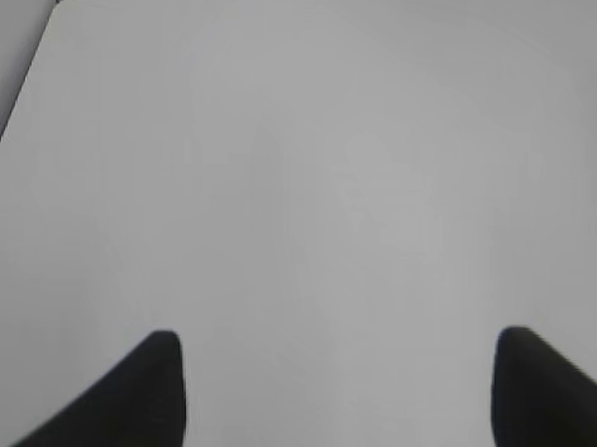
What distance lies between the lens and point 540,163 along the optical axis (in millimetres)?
476

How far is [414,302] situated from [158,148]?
0.261m

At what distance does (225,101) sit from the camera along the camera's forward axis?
1.861ft

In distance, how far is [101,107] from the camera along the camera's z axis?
0.582 metres

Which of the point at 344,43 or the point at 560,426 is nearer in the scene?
the point at 560,426

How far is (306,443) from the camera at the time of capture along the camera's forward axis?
14.39 inches

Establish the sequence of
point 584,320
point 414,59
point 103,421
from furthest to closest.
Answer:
point 414,59 > point 584,320 > point 103,421

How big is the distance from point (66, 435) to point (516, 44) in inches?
22.58

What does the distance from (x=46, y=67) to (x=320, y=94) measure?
0.286 meters

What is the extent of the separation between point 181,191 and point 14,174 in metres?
0.150

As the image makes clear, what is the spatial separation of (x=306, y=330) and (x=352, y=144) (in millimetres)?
175

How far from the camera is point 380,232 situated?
1.487ft

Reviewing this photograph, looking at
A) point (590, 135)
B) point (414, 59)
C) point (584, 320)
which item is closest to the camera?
point (584, 320)

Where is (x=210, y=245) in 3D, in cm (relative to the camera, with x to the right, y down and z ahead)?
(-6.5, 1.6, 46.4)

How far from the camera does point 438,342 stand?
395 mm

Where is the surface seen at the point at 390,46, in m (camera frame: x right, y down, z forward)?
(0.089, -0.172, 0.592)

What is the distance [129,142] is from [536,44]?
382 millimetres

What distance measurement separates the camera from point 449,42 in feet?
1.920

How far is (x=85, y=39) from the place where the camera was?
657 mm

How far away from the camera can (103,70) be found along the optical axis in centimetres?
61.9

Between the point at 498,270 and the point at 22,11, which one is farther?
the point at 22,11

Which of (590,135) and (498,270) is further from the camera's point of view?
(590,135)

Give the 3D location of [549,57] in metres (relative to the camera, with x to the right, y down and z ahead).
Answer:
(0.228, -0.151, 0.554)
